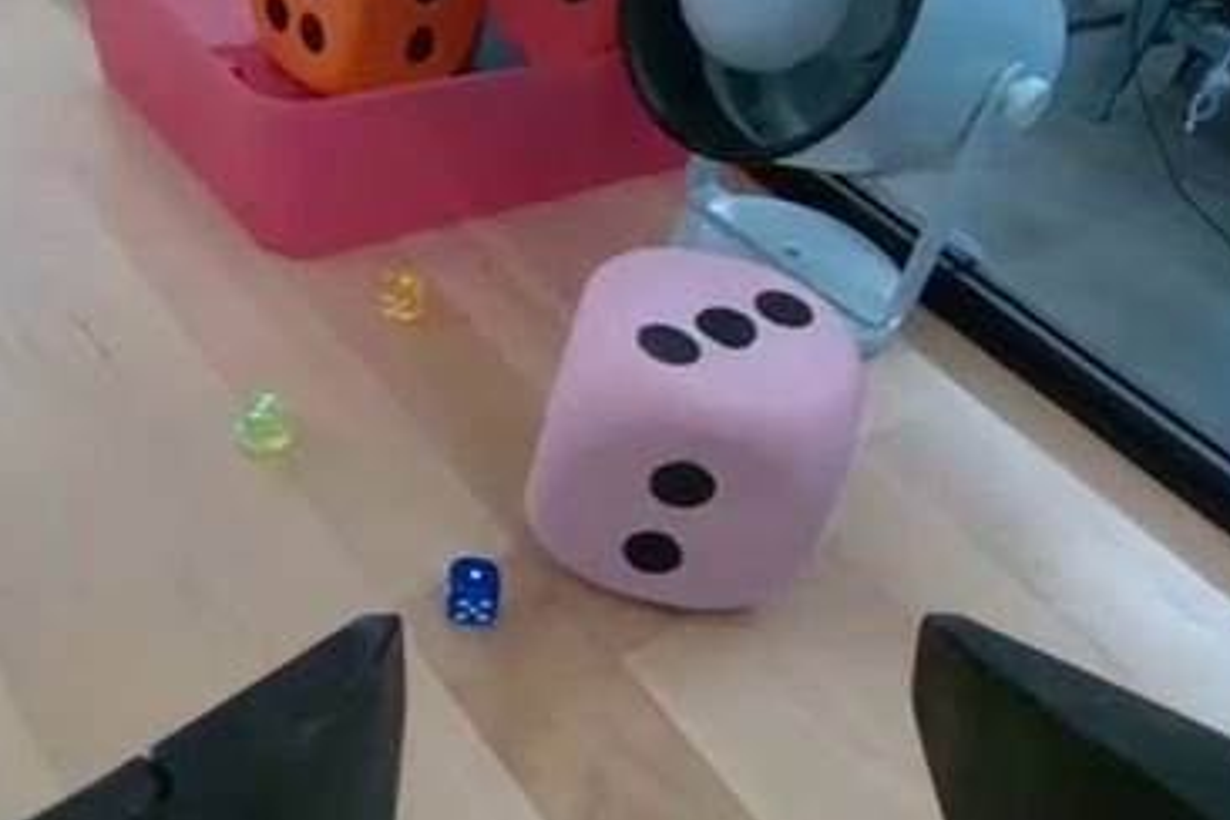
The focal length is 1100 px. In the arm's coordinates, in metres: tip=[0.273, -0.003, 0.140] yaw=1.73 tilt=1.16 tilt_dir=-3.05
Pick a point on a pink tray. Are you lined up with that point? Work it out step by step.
Pink tray: at (334, 169)
Where the gripper would land if lowered straight down: below the picture
Error right in the picture ≈ -0.079 m
Error up in the picture ≈ 0.290 m
Picture right, in the arm's axes = (cos(yaw), sin(yaw)) = (cos(1.73), sin(1.73)) = (-0.159, 0.987)
Picture up, in the arm's axes = (-sin(yaw), cos(yaw)) = (-0.987, -0.159)
Move = error right × picture right + error up × picture up = -0.079 × (-0.159, 0.987) + 0.290 × (-0.987, -0.159) = (-0.274, -0.124) m
Goal = tip + move = (0.273, -0.003) + (-0.274, -0.124) = (-0.001, -0.127) m
Distance to move = √((-0.274)² + (-0.124)²) = 0.301 m
Lined up (within 0.02 m)? 0.301 ≥ 0.02, so no
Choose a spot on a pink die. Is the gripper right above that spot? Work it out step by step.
Pink die: at (700, 428)
Where the gripper would land if lowered straight down: below the picture
Error right in the picture ≈ 0.037 m
Error up in the picture ≈ 0.141 m
Picture right, in the arm's axes = (cos(yaw), sin(yaw)) = (cos(1.73), sin(1.73)) = (-0.159, 0.987)
Picture up, in the arm's axes = (-sin(yaw), cos(yaw)) = (-0.987, -0.159)
Move = error right × picture right + error up × picture up = 0.037 × (-0.159, 0.987) + 0.141 × (-0.987, -0.159) = (-0.145, 0.014) m
Goal = tip + move = (0.273, -0.003) + (-0.145, 0.014) = (0.128, 0.011) m
Distance to move = √((-0.145)² + 0.014²) = 0.146 m
Lined up (within 0.02 m)? 0.146 ≥ 0.02, so no
